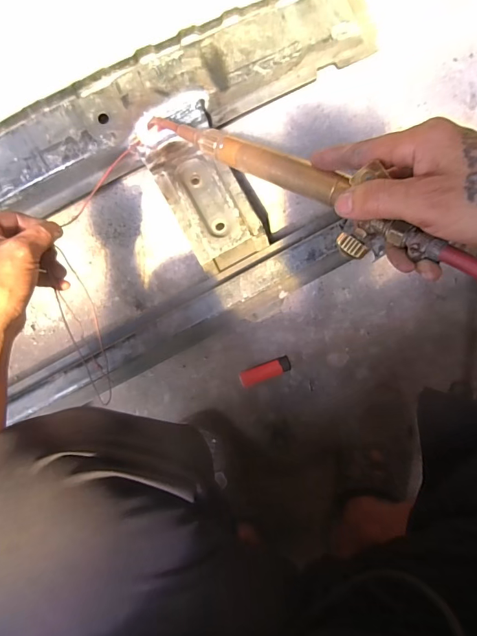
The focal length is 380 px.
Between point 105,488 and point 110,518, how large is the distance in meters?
0.017

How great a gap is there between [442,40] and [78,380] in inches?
27.82

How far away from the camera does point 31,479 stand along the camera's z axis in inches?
8.05

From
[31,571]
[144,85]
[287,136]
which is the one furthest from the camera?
[287,136]

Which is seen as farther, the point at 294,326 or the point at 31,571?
the point at 294,326

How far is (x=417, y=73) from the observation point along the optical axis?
566 millimetres

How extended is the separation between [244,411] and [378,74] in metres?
0.543

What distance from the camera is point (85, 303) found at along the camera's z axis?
569mm

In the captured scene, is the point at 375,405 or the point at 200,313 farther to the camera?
the point at 375,405

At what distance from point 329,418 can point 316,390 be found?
48 mm

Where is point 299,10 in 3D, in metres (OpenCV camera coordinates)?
(0.077, -0.394, 0.488)

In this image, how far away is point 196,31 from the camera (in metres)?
0.502

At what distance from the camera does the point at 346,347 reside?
0.597 metres

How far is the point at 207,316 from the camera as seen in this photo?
0.489 metres

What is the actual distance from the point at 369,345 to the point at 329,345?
0.211 feet

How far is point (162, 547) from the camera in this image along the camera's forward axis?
234 millimetres

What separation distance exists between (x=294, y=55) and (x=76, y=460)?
525mm

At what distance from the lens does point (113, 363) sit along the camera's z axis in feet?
1.606

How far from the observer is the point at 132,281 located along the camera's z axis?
0.576 m

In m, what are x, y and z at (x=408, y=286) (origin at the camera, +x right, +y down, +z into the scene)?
(0.259, -0.048, 0.591)

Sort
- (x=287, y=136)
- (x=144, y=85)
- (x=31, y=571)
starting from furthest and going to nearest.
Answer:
(x=287, y=136)
(x=144, y=85)
(x=31, y=571)

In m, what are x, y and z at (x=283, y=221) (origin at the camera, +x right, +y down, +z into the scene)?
(0.066, -0.145, 0.573)

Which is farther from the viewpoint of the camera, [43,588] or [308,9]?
[308,9]
